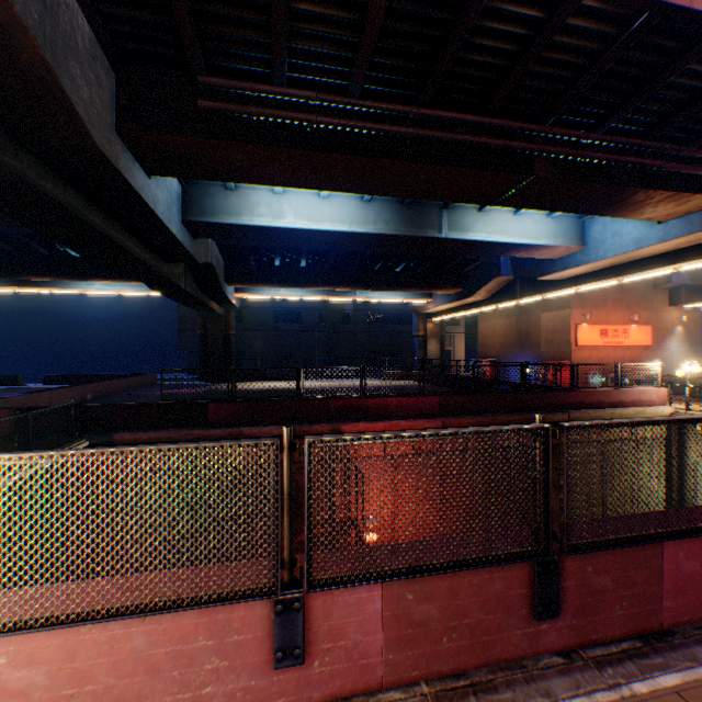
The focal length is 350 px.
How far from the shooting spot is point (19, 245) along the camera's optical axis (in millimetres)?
20828

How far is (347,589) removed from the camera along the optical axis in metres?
2.95

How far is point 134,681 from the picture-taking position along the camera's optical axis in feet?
8.58

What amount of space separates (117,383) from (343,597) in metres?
27.2

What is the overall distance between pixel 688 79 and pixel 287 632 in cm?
1383

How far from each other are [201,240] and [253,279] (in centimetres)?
800

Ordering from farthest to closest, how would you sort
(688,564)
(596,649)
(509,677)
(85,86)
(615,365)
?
(615,365), (85,86), (688,564), (596,649), (509,677)

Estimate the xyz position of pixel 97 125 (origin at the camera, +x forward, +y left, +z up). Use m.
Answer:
(6.85, 4.96, 4.40)

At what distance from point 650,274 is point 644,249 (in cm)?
218

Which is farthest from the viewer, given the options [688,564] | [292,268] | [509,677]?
[292,268]

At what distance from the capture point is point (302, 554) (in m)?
3.32

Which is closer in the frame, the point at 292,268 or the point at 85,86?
the point at 85,86

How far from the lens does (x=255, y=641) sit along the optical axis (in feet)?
9.17

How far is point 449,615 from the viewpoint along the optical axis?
3141 mm

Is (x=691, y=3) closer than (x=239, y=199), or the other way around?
(x=691, y=3)

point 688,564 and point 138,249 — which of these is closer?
point 688,564

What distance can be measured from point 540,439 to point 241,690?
3.20m

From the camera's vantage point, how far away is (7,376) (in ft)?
99.0

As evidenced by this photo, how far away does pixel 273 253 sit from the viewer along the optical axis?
912 inches

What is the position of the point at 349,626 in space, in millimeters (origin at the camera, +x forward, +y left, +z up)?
(2953, 14, -2321)

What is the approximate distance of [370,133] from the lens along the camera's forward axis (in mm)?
8867

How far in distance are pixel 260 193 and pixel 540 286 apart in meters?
17.0

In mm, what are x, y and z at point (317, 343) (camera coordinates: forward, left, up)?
(46594, 4441, 946)
